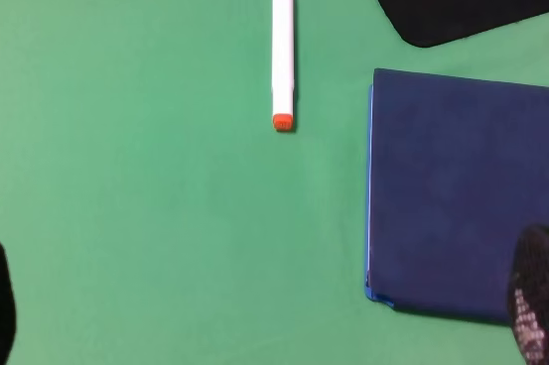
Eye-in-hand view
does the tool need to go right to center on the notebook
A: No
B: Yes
B: Yes
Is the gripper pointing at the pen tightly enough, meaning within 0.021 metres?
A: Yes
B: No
B: No
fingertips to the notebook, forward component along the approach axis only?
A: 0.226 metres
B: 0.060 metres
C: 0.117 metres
A: 0.226 metres
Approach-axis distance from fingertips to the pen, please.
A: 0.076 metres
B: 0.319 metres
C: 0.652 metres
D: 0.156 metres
B: 0.319 metres
